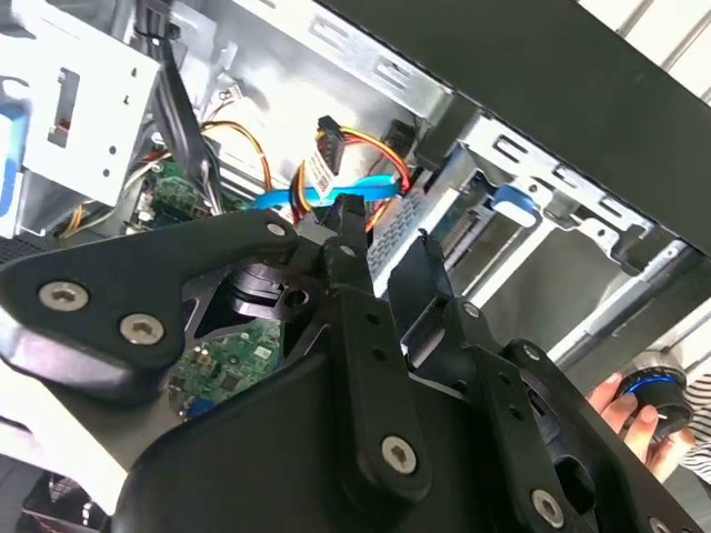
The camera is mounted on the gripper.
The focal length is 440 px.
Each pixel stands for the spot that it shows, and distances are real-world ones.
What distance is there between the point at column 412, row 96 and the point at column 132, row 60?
~92 millimeters
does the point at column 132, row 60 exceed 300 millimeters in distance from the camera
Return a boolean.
False
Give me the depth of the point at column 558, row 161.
~148 millimeters
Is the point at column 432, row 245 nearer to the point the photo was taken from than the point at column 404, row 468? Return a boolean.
False
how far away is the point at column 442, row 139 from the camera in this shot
~146 millimeters
